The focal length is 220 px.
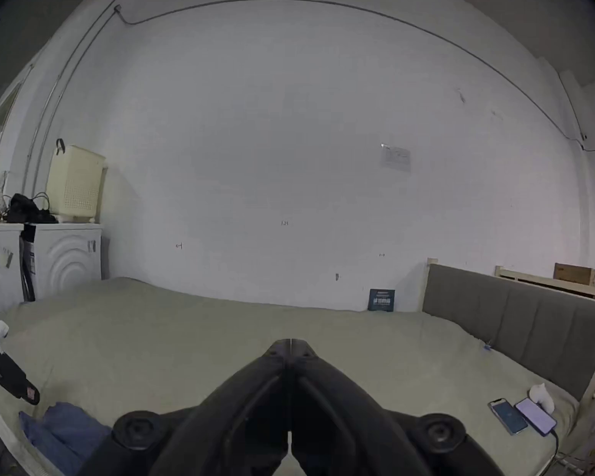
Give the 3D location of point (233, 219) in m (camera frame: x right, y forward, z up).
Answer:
(-0.375, 1.231, 0.111)

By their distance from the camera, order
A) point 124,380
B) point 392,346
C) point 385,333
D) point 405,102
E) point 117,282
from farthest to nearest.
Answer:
point 405,102 > point 117,282 > point 385,333 > point 392,346 > point 124,380

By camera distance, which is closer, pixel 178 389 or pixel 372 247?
pixel 178 389

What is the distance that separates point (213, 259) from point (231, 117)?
2.976 feet

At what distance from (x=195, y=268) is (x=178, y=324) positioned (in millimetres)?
553

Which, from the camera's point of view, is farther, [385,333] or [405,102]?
[405,102]

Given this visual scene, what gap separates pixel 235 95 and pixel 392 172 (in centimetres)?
115.1

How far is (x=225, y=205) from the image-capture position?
4.035 feet

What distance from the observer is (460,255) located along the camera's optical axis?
1.292 m

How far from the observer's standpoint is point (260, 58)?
1.227 m

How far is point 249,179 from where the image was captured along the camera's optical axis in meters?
1.237

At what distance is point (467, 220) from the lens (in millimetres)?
1297

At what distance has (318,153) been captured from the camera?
1255 mm

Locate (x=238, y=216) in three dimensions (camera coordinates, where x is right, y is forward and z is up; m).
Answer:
(-0.341, 1.233, 0.128)

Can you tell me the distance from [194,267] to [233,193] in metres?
0.505

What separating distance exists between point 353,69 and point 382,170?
0.826 metres

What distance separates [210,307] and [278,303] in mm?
413

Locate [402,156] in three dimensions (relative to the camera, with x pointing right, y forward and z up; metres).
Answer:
(0.692, 1.278, 0.542)

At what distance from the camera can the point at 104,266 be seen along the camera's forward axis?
1187 millimetres

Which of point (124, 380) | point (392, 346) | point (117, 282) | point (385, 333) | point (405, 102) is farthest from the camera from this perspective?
point (405, 102)

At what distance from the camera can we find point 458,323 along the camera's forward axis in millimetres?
817

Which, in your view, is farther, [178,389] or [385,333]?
[385,333]

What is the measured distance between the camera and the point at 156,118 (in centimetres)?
120.8
